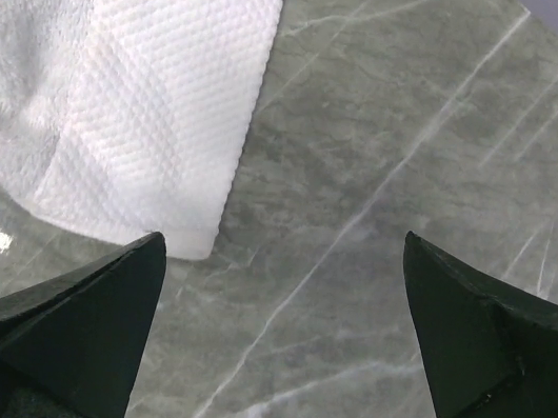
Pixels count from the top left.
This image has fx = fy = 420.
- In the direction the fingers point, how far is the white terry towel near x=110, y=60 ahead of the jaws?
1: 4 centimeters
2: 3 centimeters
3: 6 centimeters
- 3: 6 centimeters
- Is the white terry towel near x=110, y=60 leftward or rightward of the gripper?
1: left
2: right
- 1: left
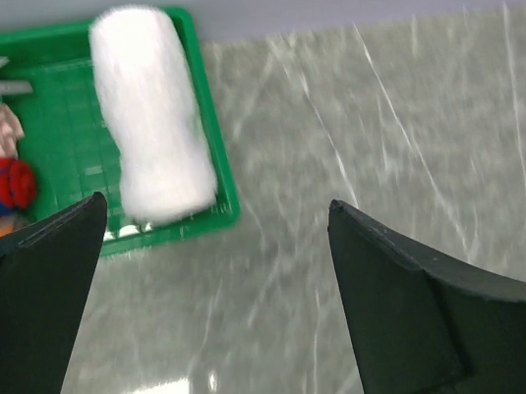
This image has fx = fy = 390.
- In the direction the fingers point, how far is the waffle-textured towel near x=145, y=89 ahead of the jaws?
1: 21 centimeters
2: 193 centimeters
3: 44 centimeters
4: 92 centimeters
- 1: 21 centimeters
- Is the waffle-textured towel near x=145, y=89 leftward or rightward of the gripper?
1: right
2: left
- 2: left
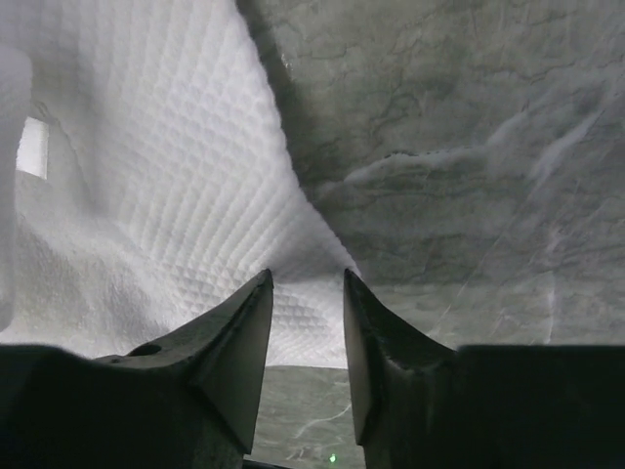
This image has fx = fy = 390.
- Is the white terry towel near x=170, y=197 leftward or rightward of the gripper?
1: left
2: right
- 1: left
